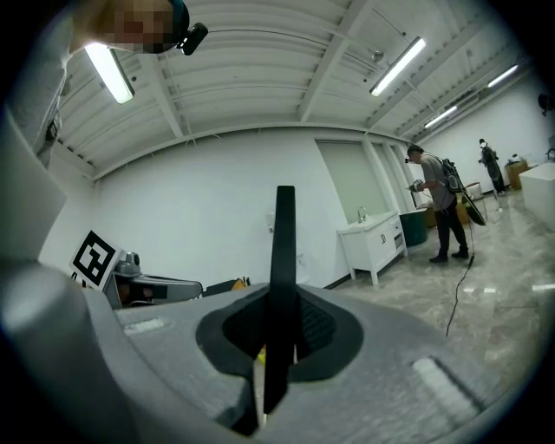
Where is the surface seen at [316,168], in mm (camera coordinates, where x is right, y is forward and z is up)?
(601, 2020, 797)

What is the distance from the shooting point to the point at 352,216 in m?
2.206

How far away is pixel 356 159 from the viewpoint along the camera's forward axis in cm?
255.3

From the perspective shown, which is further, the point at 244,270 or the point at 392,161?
the point at 392,161

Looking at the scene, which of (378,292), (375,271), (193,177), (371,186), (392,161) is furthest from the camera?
(392,161)

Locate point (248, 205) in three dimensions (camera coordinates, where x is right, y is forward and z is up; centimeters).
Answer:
(-41.1, 167.9, 15.2)

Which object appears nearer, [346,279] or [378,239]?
[378,239]

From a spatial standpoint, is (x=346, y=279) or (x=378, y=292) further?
(x=346, y=279)

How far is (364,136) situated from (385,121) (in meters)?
0.823

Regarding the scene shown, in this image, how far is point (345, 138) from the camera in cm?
246.3

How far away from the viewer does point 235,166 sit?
5.679 ft

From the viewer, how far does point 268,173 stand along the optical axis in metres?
1.818

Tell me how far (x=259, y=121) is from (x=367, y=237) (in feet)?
7.291

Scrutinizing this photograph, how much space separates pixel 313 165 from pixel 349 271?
1.808 metres

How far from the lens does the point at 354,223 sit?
2.051 m

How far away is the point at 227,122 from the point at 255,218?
4.863ft

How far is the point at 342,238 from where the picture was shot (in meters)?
1.840

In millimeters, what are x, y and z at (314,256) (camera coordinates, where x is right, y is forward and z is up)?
(479, 1756, -540)

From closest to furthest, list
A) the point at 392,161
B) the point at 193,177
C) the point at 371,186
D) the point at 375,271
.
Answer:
the point at 375,271 < the point at 193,177 < the point at 371,186 < the point at 392,161

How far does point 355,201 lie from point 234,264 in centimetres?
232.8

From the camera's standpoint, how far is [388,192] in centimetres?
246.0

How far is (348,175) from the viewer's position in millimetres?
2373

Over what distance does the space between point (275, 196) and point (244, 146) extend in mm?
932
